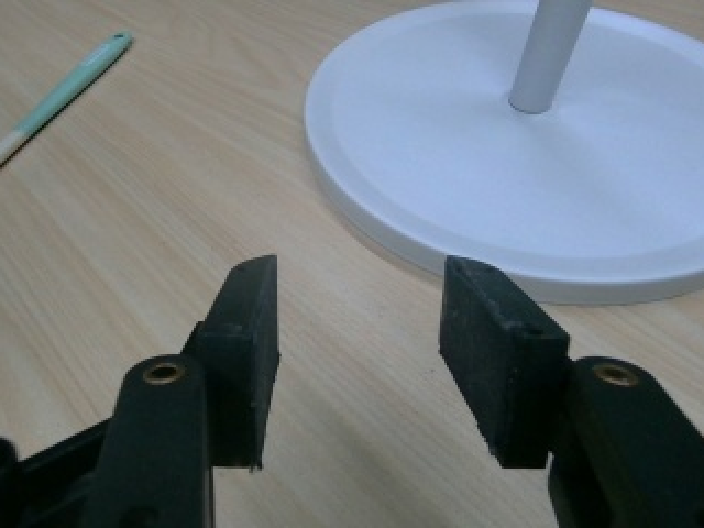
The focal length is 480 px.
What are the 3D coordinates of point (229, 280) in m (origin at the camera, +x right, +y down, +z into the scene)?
(-0.023, 0.003, 0.089)

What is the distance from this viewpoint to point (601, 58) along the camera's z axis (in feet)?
0.81

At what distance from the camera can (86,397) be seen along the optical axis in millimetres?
148

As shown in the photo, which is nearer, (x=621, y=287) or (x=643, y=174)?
(x=621, y=287)

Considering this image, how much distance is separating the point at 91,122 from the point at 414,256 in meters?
0.18

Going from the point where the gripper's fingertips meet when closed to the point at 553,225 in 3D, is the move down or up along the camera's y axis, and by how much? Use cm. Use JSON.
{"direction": "up", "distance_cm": 2.0}

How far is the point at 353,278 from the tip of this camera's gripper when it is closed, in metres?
0.07

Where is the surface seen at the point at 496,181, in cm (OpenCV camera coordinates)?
(5.7, -3.3, 19.4)

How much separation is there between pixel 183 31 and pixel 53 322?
0.22m

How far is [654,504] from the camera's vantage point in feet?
0.16

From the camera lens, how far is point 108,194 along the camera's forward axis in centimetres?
20.7

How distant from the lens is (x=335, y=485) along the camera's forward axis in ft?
0.44

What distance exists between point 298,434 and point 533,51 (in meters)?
0.18

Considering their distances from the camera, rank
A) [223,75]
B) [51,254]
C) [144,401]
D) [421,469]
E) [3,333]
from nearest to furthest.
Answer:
1. [144,401]
2. [421,469]
3. [3,333]
4. [51,254]
5. [223,75]

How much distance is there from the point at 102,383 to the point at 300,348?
66mm

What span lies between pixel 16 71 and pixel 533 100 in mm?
292

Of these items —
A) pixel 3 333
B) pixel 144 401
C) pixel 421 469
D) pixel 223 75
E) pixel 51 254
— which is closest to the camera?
pixel 144 401

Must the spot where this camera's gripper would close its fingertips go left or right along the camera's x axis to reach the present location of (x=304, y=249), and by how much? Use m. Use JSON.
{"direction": "left", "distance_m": 0.020}

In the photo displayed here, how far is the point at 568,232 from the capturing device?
0.18 m

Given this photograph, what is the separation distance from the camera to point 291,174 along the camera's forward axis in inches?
8.37

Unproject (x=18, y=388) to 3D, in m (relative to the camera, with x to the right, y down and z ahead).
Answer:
(-0.110, 0.041, 0.150)

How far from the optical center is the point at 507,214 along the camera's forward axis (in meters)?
0.18

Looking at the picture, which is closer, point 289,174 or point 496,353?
point 496,353

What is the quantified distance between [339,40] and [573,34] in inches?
5.50

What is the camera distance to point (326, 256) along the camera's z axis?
18.4 centimetres

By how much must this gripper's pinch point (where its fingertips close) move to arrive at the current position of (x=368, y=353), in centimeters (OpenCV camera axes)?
(0.4, 2.3, 4.6)

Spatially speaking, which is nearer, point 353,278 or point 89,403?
point 89,403
